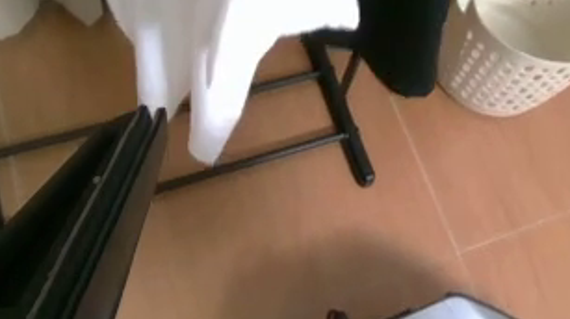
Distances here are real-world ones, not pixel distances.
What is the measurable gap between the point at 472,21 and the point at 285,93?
46.2 cm

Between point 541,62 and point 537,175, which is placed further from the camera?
point 537,175

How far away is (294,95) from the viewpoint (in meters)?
1.40

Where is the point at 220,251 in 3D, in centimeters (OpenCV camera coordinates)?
(-12.7, 18.3, 124.8)

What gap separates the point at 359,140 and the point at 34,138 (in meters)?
0.69

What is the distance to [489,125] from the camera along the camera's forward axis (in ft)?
4.63

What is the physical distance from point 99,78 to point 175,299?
21.13 inches

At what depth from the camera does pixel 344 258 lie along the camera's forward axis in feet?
4.14

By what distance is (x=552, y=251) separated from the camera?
1.31 metres

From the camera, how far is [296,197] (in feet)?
4.28

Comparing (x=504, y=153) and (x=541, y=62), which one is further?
(x=504, y=153)

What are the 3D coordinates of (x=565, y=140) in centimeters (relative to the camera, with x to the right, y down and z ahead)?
(68.3, -4.9, 142.2)

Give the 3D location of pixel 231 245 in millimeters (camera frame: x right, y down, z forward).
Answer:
(-105, 173, 1255)

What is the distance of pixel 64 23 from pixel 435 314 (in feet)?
3.49

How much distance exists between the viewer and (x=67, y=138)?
1319 millimetres

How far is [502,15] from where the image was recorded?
1498mm

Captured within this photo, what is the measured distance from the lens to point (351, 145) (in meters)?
1.33

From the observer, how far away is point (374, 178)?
1321 mm

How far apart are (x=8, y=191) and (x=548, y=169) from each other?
1.18 metres

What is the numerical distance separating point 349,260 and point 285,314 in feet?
0.56
